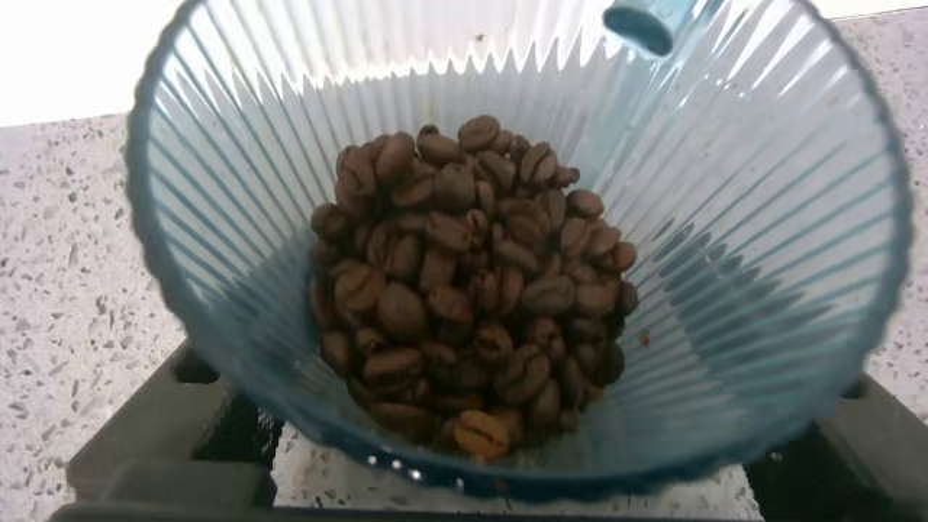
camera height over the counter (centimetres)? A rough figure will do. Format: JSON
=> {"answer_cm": 14}
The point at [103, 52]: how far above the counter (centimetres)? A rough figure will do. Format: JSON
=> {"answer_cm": 2}
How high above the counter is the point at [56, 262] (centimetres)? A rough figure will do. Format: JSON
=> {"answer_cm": 0}
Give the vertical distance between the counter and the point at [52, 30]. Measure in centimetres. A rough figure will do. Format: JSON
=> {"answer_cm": 3}
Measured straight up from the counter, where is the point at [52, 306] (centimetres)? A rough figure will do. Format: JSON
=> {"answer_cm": 0}
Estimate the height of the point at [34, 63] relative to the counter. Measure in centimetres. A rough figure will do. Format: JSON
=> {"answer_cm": 2}
